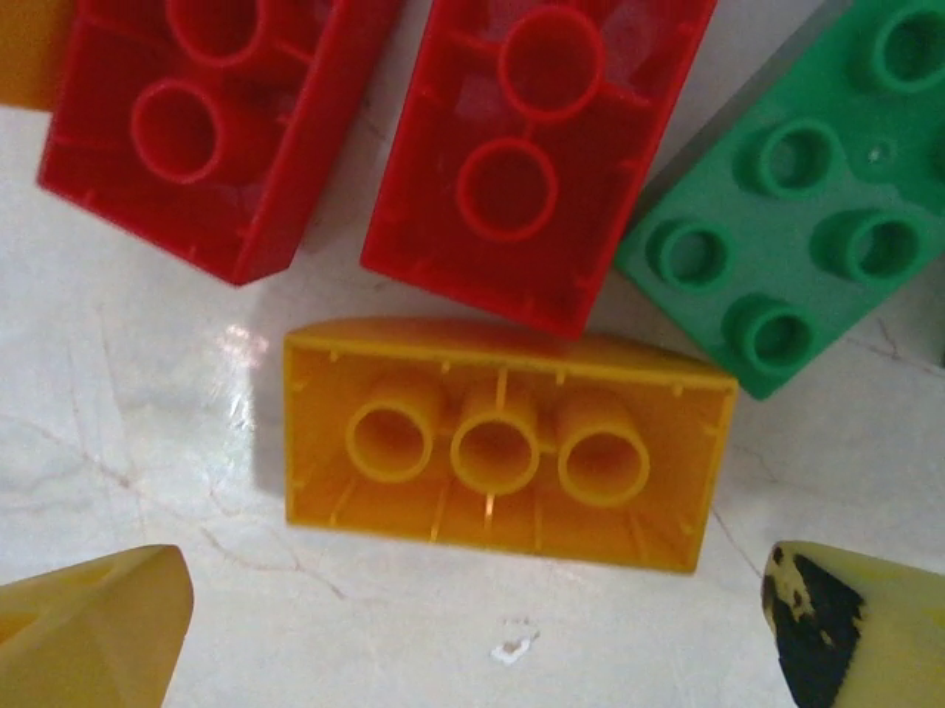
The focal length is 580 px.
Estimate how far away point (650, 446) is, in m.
0.091
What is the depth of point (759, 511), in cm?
10.9
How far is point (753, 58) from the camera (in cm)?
8.8
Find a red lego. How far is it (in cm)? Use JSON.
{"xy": [536, 114], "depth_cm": 7.4}
